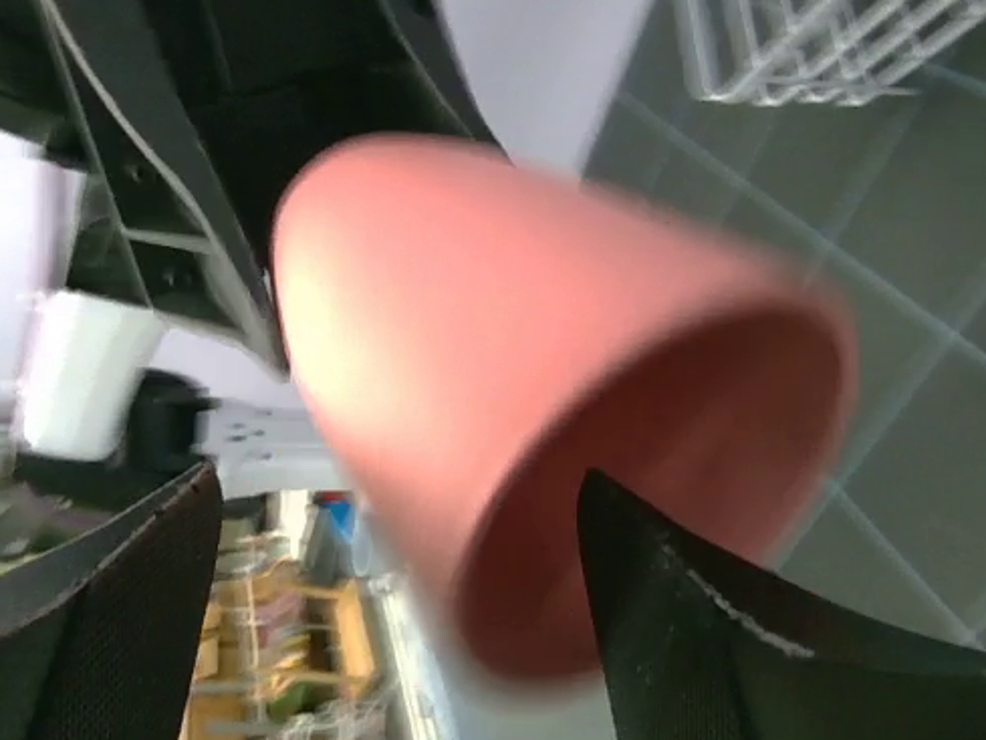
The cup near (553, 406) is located 0.060 meters from the end effector's fingertips.
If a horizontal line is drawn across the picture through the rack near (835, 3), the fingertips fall below it.
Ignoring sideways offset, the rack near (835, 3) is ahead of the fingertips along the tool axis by 0.279 meters.
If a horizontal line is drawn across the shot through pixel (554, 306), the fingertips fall below it.
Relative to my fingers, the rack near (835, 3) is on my right.
